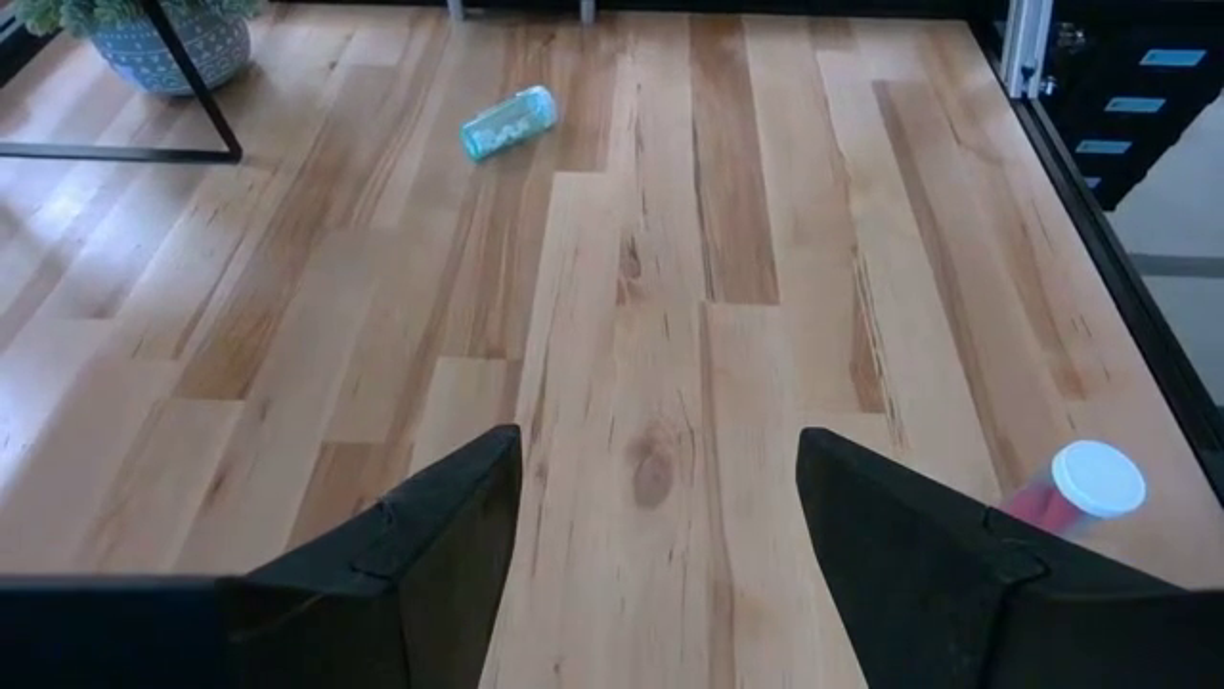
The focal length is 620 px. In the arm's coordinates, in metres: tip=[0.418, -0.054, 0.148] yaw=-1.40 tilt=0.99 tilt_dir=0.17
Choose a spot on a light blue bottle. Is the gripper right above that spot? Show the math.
Light blue bottle: pixel (521, 115)
Spot straight below the gripper: (647, 649)
Gap right in the picture ≈ -0.075 m
Gap up in the picture ≈ 0.315 m
Picture right, in the arm's axes = (cos(yaw), sin(yaw)) = (cos(-1.40), sin(-1.40)) = (0.170, -0.985)
Picture up, in the arm's axes = (-sin(yaw), cos(yaw)) = (0.985, 0.170)
Move = gap right × picture right + gap up × picture up = -0.075 × (0.170, -0.985) + 0.315 × (0.985, 0.170) = (0.298, 0.127) m
New position = tip + move = (0.418, -0.054) + (0.298, 0.127) = (0.716, 0.073) m
Length of the move = √(0.298² + 0.127²) = 0.324 m
Lined up (within 0.02 m)? 0.324 ≥ 0.02, so no
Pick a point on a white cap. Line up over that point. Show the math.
White cap: pixel (1098, 477)
Spot straight below the gripper: (647, 649)
Gap right in the picture ≈ 0.156 m
Gap up in the picture ≈ 0.042 m
Picture right, in the arm's axes = (cos(yaw), sin(yaw)) = (cos(-1.40), sin(-1.40)) = (0.170, -0.985)
Picture up, in the arm's axes = (-sin(yaw), cos(yaw)) = (0.985, 0.170)
Move = gap right × picture right + gap up × picture up = 0.156 × (0.170, -0.985) + 0.042 × (0.985, 0.170) = (0.068, -0.147) m
New position = tip + move = (0.418, -0.054) + (0.068, -0.147) = (0.486, -0.201) m
Length of the move = √(0.068² + (-0.147)²) = 0.162 m
Already lined up (within 0.02 m)? 0.162 ≥ 0.02, so no
